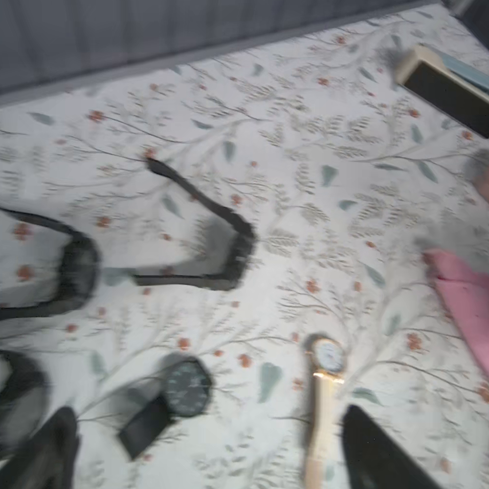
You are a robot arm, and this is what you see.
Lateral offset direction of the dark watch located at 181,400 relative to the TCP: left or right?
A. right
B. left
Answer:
B.
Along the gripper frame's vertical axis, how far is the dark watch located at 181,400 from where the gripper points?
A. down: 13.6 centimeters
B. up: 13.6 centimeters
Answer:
A.
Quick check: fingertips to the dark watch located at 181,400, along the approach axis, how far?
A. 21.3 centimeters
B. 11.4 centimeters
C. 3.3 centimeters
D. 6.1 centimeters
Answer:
B.
